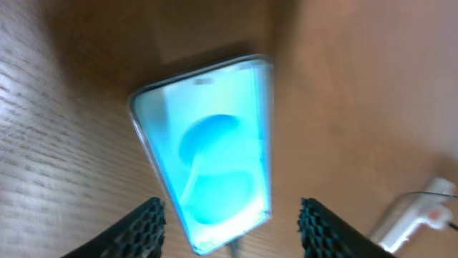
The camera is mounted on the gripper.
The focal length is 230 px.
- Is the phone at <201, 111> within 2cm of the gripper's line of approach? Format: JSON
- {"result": false}
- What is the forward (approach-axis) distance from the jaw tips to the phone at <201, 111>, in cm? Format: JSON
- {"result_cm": 3.9}
